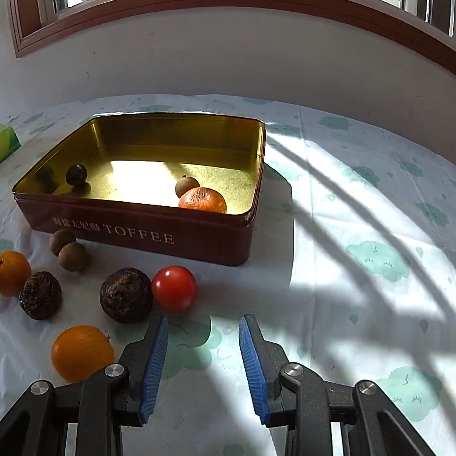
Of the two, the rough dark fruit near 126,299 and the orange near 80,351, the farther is the rough dark fruit.
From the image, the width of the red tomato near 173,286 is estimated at 2.8 centimetres.
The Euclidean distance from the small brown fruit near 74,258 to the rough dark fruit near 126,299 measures 6.6 centimetres.
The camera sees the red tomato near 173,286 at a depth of 15.7 centimetres.
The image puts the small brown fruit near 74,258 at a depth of 18.4 centimetres.
